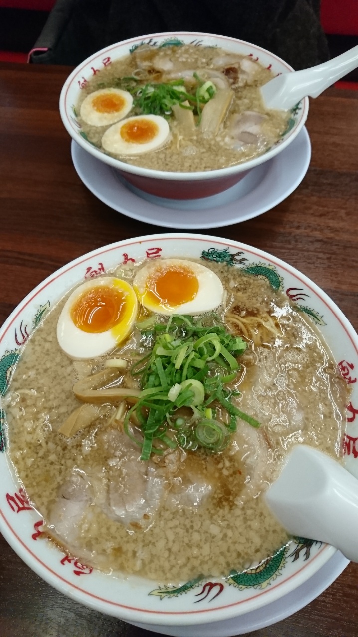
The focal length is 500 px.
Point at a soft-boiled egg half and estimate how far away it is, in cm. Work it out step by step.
Location: (178, 286)
Edges: (133, 282), (223, 292)
Size in the image = √((223 - 133)² + (292 - 282)²) = 91 px
Physical size ≈ 5.9 cm
Depth = focal length × physical size / size in the image = 500 × 5.9 / 91 = 32.4 cm
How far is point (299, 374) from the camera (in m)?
0.301
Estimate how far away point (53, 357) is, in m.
0.311
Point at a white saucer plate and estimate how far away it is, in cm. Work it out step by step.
Location: (207, 207)
Edges: (96, 196), (302, 179)
Size in the image = √((302 - 96)² + (196 - 179)²) = 207 px
Physical size ≈ 17.2 cm
Depth = focal length × physical size / size in the image = 500 × 17.2 / 207 = 41.5 cm
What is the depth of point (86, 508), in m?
0.266
